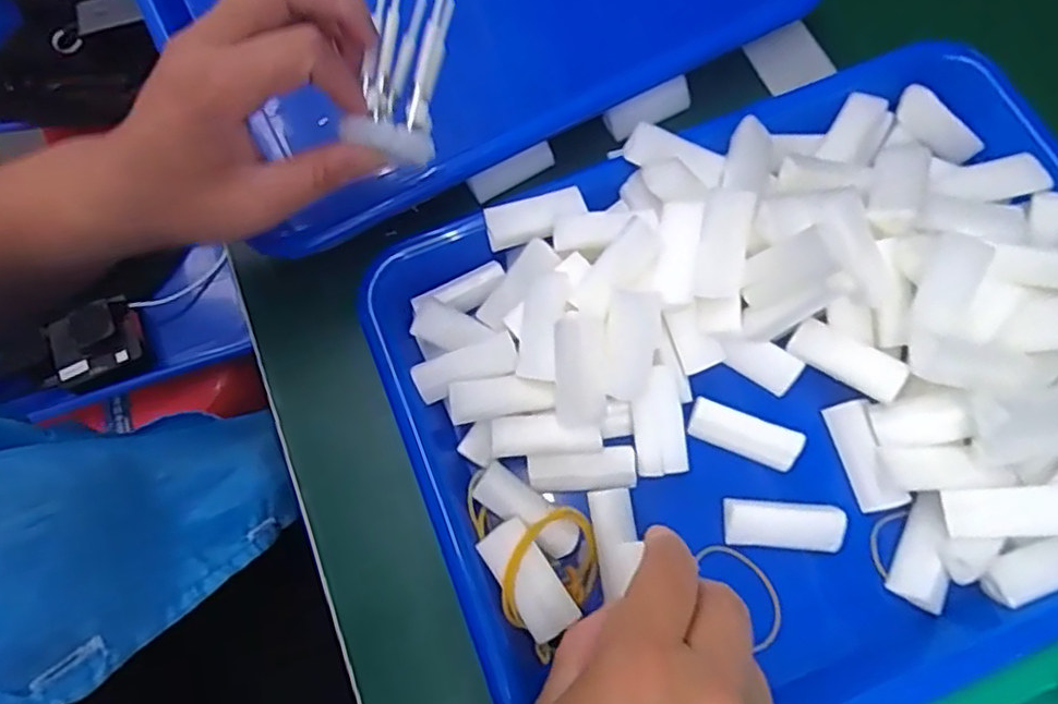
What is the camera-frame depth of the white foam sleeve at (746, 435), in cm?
30.6
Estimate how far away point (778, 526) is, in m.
0.287
